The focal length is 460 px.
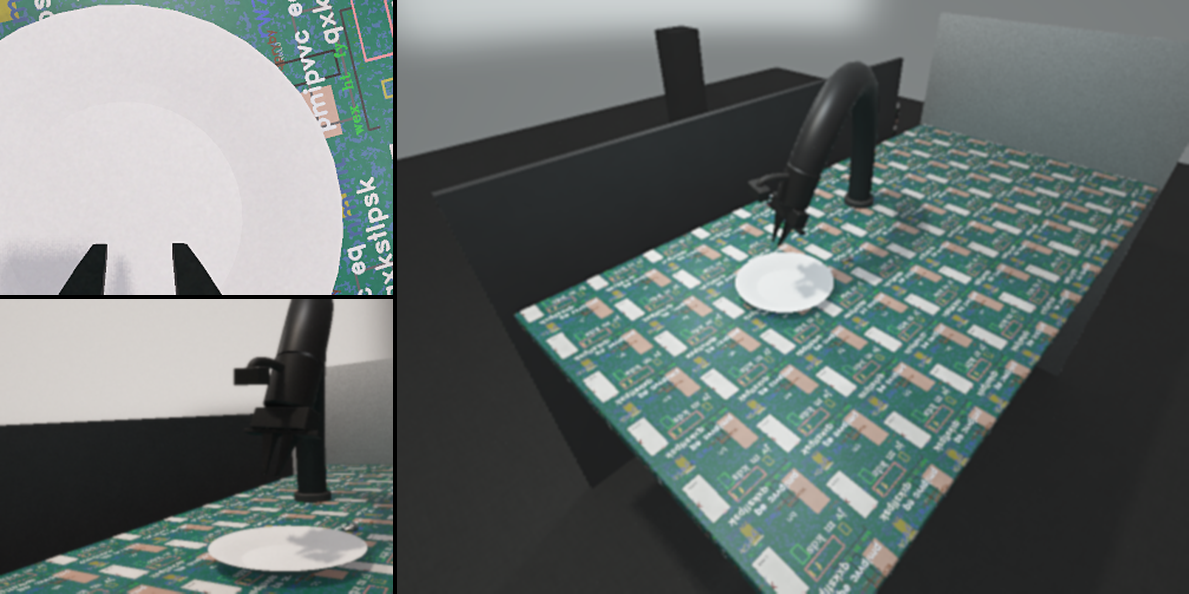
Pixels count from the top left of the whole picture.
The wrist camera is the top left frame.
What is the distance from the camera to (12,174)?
9.23 inches

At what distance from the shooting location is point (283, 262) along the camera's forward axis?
258mm

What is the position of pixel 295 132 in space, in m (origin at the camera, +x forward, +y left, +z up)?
(0.247, -0.051, 0.008)

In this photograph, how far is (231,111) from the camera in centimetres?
24.8

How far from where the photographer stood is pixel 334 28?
266mm

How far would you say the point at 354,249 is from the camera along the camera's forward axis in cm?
28.0

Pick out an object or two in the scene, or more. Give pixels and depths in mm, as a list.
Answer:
- plate (123, 174): 246 mm

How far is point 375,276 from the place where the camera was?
0.931 feet

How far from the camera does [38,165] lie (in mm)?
237

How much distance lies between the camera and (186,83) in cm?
24.2
